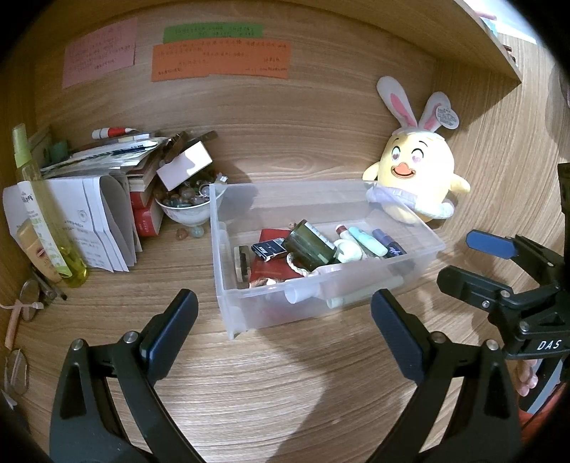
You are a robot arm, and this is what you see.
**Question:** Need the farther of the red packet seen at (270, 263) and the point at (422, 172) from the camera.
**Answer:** point at (422, 172)

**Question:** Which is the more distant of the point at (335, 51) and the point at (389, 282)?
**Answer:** point at (335, 51)

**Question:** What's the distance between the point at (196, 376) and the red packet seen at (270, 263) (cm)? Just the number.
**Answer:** 14.2

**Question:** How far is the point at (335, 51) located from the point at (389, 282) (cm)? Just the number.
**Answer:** 35.7

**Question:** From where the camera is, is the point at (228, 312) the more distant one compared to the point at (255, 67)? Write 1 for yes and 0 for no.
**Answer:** 0

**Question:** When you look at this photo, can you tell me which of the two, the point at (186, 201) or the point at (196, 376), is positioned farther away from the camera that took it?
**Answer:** point at (186, 201)

